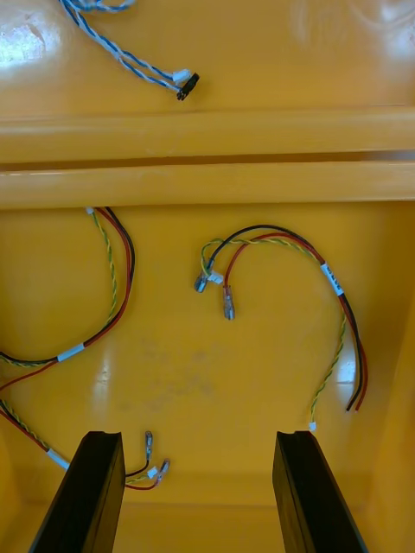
Question: Where along the depth axis is the spot at pixel column 245, row 454, counting from the camera? [m] Answer in JSON.
Answer: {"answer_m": 0.270}

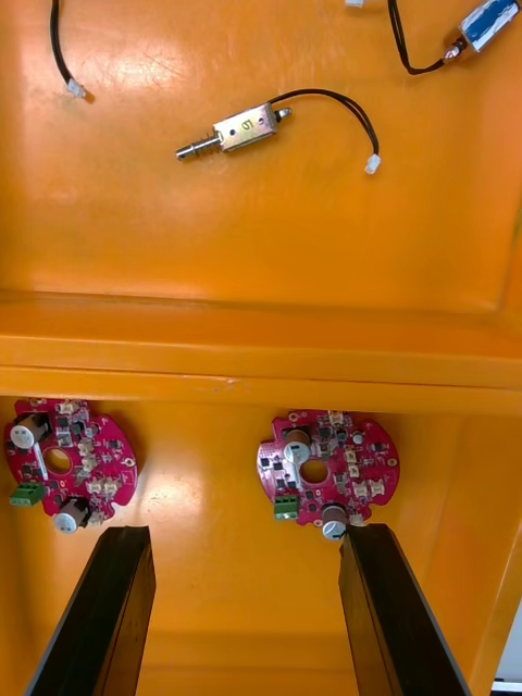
Question: Where along the depth axis is the spot at pixel column 20, row 619, counting from the camera? [m] Answer in JSON.
Answer: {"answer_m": 0.315}

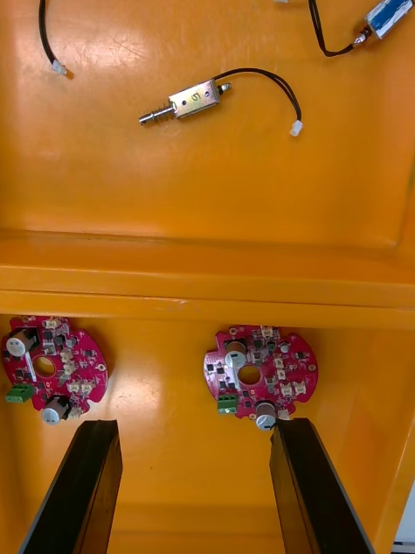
Question: Where along the depth axis is the spot at pixel column 352, row 274, counting from the camera? [m] Answer in JSON.
Answer: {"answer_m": 0.209}

